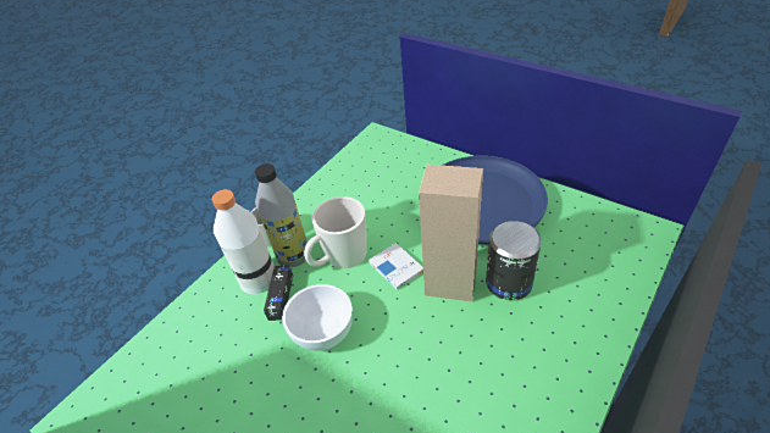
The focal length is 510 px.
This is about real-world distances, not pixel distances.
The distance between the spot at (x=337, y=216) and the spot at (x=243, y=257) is 7.0 inches.
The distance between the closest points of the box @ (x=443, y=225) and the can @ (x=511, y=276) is 0.6 inches.
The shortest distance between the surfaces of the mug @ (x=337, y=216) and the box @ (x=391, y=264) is 0.5 inches.
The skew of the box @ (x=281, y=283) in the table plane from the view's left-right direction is 87°.
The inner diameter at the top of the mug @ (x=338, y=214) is 3.0 inches.
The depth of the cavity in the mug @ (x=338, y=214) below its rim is 3.6 inches.
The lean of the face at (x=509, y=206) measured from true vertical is 90°.
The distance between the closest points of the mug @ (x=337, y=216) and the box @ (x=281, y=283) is 1.4 inches.
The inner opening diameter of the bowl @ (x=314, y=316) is 3.8 inches.
